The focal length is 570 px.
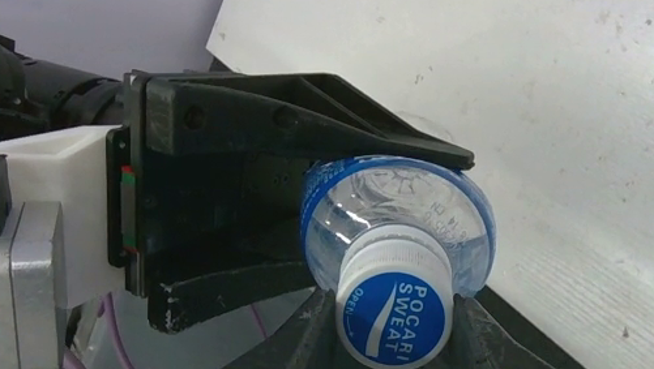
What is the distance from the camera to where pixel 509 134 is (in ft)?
1.44

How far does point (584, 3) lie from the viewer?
40.6 cm

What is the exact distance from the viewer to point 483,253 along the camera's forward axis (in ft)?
0.59

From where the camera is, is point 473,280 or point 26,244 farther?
point 473,280

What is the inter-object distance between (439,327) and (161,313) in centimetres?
11.4

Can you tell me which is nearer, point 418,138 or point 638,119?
point 418,138

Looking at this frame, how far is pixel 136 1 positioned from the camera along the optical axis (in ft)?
2.45

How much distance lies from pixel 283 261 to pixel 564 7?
319mm

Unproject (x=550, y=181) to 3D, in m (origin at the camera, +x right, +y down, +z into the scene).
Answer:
(0.167, -0.002, 0.406)

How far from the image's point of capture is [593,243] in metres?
0.38

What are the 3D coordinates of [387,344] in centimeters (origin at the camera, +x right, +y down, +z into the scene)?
(1.4, 3.8, 13.0)

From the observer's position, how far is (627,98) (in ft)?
1.22

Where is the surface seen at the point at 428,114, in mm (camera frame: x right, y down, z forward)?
(91, -62, 501)

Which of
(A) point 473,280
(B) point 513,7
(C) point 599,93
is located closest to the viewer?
(A) point 473,280

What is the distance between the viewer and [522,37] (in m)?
0.44

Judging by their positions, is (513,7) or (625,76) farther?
(513,7)

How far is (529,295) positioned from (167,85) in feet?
1.05

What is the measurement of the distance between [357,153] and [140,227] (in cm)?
7.9

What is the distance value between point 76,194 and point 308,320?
10.5 centimetres

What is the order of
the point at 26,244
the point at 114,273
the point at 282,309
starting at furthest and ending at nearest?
the point at 282,309, the point at 114,273, the point at 26,244

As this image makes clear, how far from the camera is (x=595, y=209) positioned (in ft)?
1.24

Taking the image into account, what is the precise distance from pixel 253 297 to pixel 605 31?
32.0 cm

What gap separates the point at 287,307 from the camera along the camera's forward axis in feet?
1.99
